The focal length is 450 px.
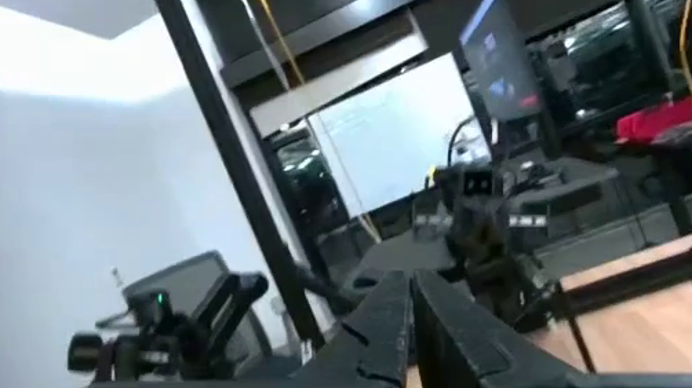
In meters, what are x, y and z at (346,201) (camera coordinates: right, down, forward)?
(0.013, 0.063, 3.656)

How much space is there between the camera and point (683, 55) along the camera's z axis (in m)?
2.041

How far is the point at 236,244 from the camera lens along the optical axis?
343.4cm

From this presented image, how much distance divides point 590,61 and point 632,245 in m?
1.400

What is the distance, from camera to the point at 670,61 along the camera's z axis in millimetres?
3156

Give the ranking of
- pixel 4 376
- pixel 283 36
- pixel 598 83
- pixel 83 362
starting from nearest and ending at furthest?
pixel 83 362, pixel 4 376, pixel 598 83, pixel 283 36

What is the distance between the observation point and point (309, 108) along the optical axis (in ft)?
12.423

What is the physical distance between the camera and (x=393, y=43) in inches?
140.32

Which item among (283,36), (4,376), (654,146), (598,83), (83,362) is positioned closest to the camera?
(83,362)

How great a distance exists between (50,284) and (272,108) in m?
2.059

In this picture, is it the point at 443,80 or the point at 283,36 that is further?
the point at 283,36

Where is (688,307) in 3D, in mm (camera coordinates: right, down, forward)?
(503, 166, 619)

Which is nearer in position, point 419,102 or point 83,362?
point 83,362

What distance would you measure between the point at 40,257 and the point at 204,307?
7.613 feet

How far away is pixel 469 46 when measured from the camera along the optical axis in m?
1.422

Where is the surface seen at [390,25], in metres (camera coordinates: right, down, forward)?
(0.359, -1.327, 3.553)

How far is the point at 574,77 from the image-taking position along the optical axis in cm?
333.7

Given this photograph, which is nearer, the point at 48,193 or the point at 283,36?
the point at 48,193

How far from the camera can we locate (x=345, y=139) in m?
3.613

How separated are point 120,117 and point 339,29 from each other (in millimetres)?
1765

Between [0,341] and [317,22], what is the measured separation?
118.46 inches

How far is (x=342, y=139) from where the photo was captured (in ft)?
11.876

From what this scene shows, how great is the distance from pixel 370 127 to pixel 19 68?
235.4cm
